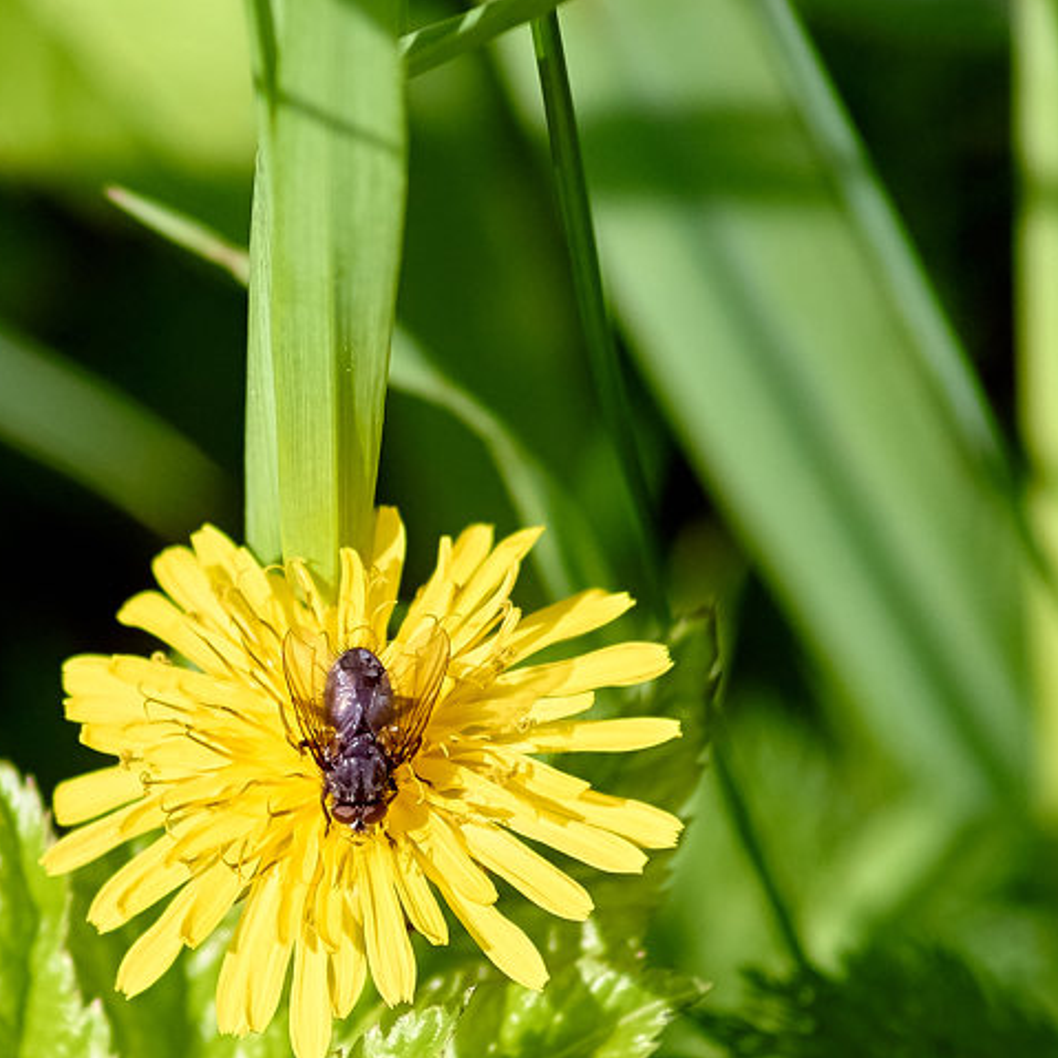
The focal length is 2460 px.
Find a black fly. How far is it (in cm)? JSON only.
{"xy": [361, 732], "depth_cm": 11.8}
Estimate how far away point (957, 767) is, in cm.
18.5
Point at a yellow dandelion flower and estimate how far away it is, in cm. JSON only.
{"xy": [347, 771], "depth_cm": 11.8}
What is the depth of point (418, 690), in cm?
12.0
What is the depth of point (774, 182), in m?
0.180
